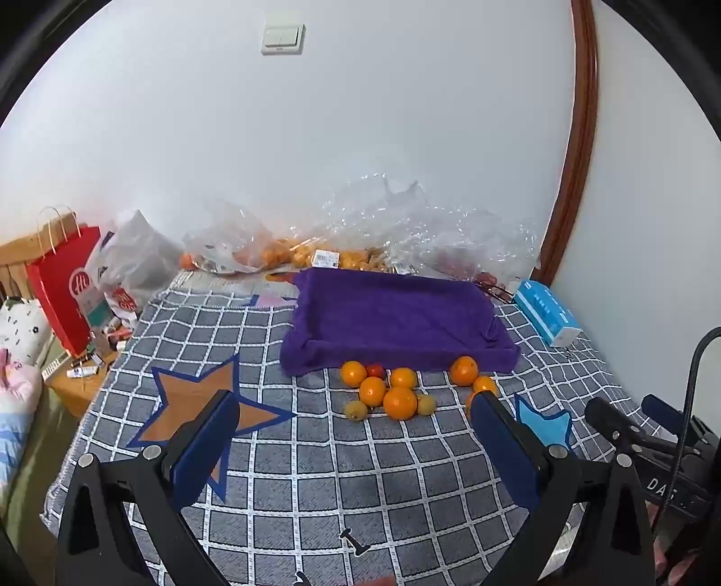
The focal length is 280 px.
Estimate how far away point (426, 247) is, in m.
0.53
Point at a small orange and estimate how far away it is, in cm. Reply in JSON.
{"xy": [399, 401], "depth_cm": 29.3}
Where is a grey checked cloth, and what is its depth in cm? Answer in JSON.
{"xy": [417, 491], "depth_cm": 22.6}
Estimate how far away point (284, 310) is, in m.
0.44
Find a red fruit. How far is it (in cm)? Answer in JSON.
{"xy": [374, 371], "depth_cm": 33.9}
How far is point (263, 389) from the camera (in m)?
0.31
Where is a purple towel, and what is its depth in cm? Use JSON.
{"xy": [389, 320], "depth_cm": 45.3}
